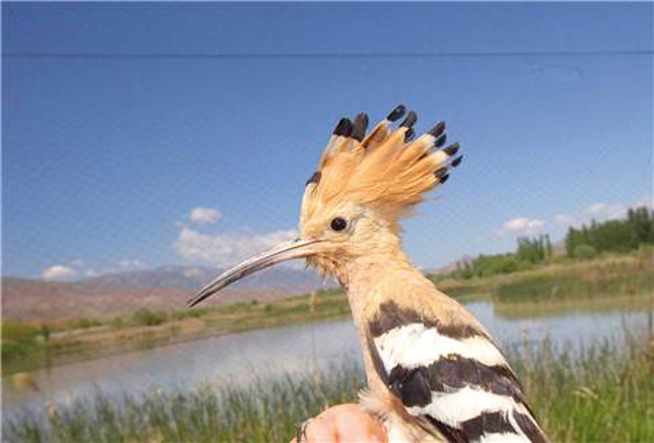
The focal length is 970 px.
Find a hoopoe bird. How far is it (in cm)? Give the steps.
Pixel: (394, 293)
Endpoints: (334, 130), (468, 440)
Span in the image = √((468 − 334)² + (440 − 130)²) = 338 px
Real span ≈ 13.0 cm
Depth = focal length × real span ÷ span in the image = 970 × 13.0 ÷ 338 = 37.3 cm
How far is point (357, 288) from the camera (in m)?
0.39
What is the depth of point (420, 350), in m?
0.35
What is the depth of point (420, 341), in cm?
35.4
